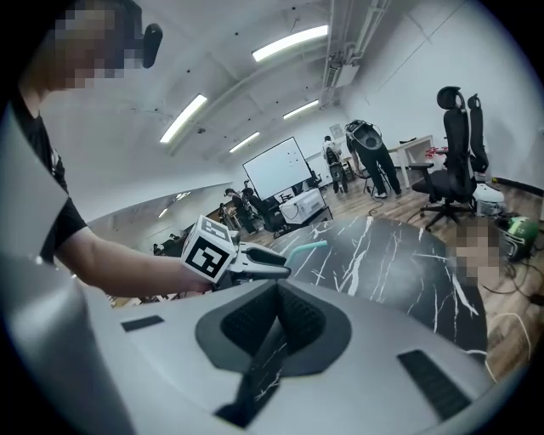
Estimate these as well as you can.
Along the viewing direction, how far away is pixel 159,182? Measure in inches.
102.7 inches
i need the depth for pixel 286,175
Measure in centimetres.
254.7 centimetres
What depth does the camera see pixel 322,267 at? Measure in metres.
0.343 metres
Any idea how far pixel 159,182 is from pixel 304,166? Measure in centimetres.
360.5 centimetres
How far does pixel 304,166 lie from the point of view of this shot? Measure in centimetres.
244.7 centimetres
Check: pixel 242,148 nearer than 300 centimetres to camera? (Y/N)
N
